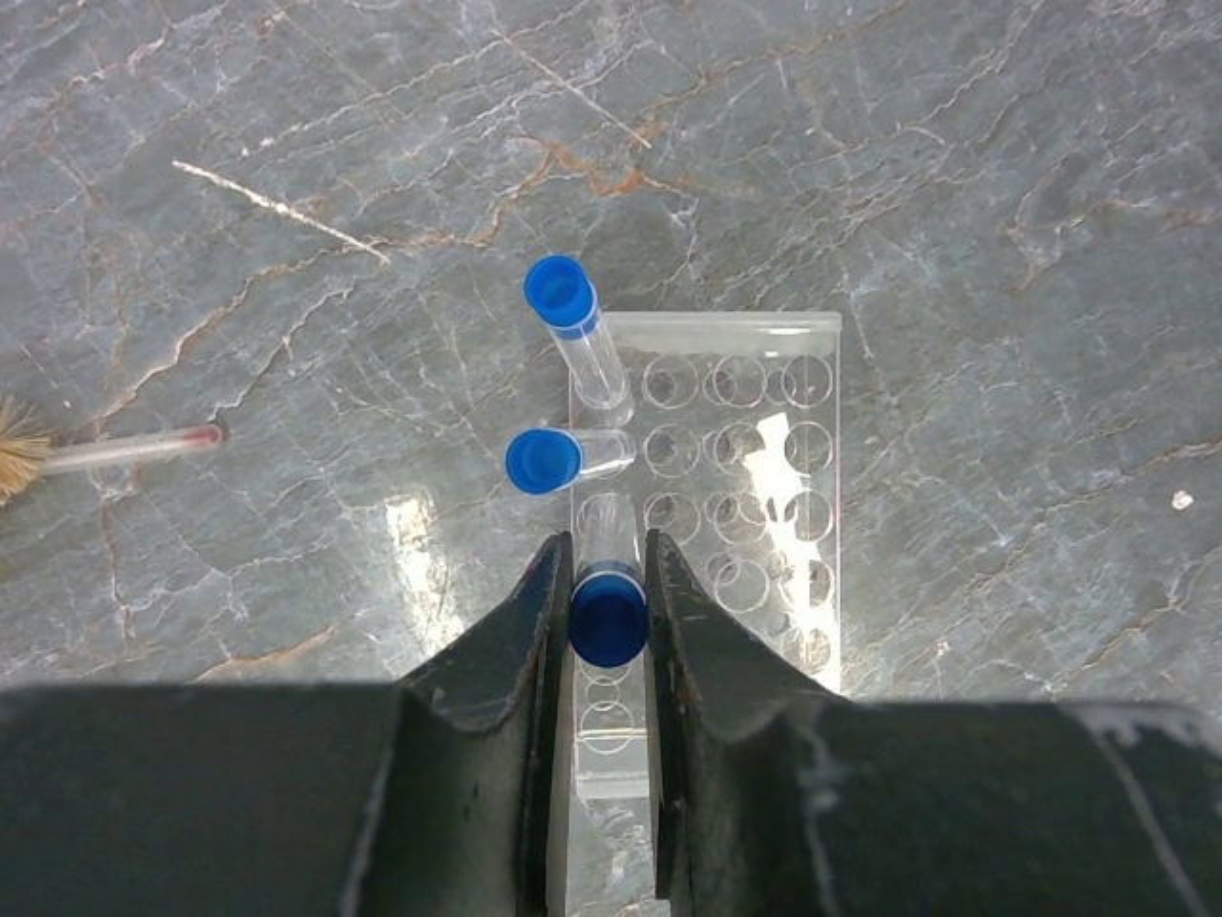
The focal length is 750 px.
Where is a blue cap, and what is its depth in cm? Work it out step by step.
Pixel: (541, 457)
Opposite edges: (506, 461), (581, 461)
Apparent size = 581 − 506 = 75 px
Physical size ≈ 1.5 cm
Depth = focal length × physical size ÷ apparent size = 750 × 1.5 ÷ 75 = 15.0 cm
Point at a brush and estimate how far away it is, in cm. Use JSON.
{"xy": [31, 457], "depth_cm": 20.7}
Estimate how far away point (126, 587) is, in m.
0.225
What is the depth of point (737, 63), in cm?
23.6
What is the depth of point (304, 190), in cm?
22.6
